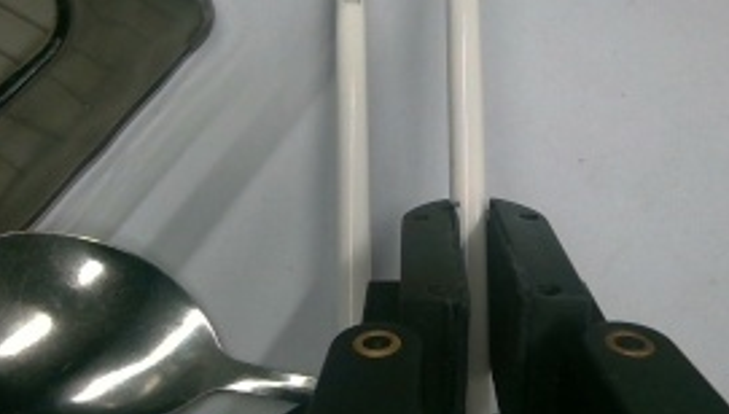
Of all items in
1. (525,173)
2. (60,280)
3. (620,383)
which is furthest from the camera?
(525,173)

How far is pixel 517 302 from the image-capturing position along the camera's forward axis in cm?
7.5

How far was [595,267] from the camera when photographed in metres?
0.125

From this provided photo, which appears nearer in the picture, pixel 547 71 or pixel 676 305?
pixel 676 305

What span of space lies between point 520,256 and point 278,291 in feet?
0.203

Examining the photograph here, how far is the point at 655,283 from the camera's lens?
124 mm

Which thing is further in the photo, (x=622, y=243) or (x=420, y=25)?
(x=420, y=25)

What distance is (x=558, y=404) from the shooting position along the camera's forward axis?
71mm

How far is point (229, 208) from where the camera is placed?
5.27 inches

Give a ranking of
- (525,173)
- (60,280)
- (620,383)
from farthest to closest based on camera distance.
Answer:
(525,173) → (60,280) → (620,383)

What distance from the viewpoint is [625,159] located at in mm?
135

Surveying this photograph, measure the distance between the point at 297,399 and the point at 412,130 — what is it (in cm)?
6.6

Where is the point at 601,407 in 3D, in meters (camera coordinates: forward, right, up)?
(0.060, 0.025, -0.021)

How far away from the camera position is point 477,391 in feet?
0.291

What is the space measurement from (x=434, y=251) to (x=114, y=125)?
88 millimetres

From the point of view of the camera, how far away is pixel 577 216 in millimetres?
130

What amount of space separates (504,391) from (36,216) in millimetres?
105

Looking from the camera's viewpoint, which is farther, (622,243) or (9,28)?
(9,28)

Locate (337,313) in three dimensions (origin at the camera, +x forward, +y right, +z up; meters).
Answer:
(0.122, -0.005, -0.022)

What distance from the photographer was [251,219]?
133mm

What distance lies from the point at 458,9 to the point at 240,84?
0.192ft

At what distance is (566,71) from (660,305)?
2.43 inches

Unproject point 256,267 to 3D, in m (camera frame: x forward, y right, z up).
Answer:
(0.129, -0.023, -0.013)
